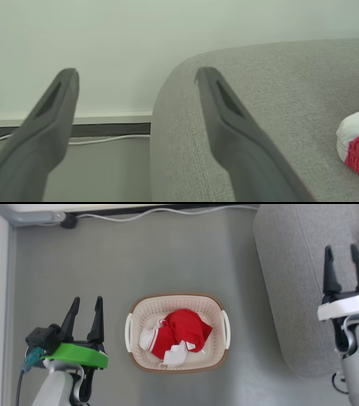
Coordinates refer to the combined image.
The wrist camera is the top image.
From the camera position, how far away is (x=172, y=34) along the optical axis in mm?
580

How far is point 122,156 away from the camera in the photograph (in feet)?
2.242

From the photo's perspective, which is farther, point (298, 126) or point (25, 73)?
point (25, 73)

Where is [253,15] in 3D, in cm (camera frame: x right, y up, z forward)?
(13.5, 15.7, 56.4)

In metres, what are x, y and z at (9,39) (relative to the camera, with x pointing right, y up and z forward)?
(-0.336, 0.118, 0.552)

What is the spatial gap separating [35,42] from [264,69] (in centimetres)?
42.9

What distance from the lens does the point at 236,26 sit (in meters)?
0.579

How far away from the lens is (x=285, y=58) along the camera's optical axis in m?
0.421

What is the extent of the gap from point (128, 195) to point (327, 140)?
0.409 meters

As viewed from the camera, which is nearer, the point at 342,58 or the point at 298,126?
the point at 298,126

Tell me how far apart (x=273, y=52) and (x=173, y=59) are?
225 millimetres

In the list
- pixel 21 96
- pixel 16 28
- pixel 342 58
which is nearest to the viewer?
pixel 342 58

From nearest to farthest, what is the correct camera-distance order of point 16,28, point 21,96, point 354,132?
point 354,132
point 16,28
point 21,96

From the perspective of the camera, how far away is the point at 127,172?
0.653 metres

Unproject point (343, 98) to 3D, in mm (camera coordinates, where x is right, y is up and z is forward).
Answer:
(167, 4, 346)

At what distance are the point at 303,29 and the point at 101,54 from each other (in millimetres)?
388

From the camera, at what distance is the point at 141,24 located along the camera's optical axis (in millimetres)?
559

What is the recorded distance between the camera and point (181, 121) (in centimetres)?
36.3

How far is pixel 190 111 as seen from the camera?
1.199 feet

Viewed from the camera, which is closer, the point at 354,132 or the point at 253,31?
the point at 354,132

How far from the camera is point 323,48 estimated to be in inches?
17.24

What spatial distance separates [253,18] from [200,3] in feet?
0.342

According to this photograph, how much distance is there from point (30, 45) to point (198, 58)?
1.137ft
